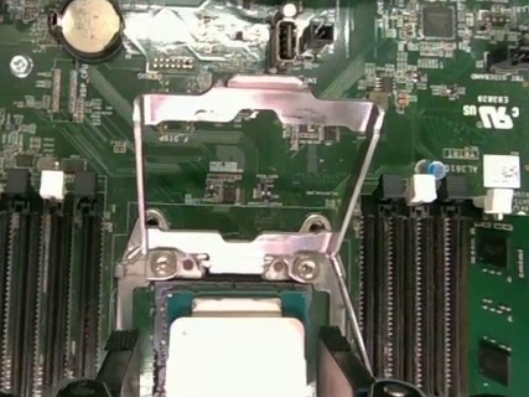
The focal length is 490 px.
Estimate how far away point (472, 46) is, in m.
0.175
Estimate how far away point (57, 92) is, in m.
0.167
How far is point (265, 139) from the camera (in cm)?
16.9
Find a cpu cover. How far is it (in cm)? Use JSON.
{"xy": [177, 108], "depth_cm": 16.6}
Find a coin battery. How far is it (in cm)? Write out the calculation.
Location: (88, 25)
Endpoints: (71, 0), (110, 56)
Apparent size = √((110 - 71)² + (56 - 0)²) = 68 px
Actual size ≈ 2.3 cm
Distance = focal length × actual size / apparent size = 490 × 2.3 / 68 = 16.6 cm
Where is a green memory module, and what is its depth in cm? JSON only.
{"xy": [506, 313], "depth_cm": 14.5}
